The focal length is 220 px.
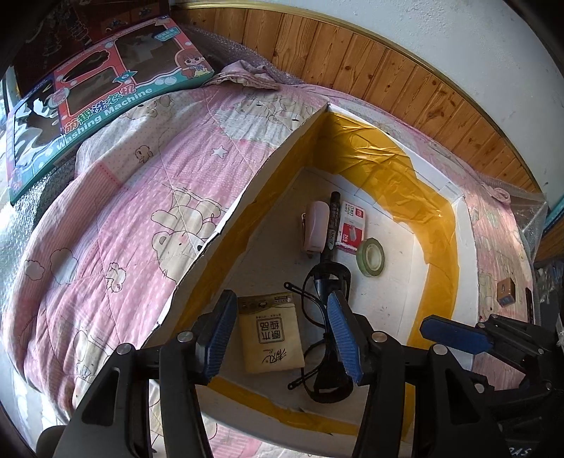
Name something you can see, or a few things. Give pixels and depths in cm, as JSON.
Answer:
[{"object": "box", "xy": [467, 247], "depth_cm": 17.7}]

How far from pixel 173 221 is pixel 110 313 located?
0.447 feet

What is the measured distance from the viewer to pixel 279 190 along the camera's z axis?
25.0 cm

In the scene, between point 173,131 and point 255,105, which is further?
point 255,105

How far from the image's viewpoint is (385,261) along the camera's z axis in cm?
28.0

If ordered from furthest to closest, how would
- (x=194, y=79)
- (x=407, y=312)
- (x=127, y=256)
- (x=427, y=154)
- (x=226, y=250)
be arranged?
(x=427, y=154) > (x=194, y=79) > (x=407, y=312) > (x=127, y=256) > (x=226, y=250)

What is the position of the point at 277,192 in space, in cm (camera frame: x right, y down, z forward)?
(-0.5, -5.2, 24.3)

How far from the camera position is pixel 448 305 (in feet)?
0.564

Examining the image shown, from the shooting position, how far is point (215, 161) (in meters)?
0.300

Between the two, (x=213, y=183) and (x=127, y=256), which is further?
(x=213, y=183)

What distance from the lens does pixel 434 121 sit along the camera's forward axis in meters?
0.474

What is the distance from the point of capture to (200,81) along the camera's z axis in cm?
33.2

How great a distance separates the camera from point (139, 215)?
0.770 feet

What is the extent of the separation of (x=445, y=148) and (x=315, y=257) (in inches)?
26.02

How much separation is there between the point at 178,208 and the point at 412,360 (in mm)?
276

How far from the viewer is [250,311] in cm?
19.0

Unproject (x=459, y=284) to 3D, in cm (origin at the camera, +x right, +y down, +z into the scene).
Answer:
(18.8, 4.8, 16.8)

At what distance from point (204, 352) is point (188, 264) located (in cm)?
16.8
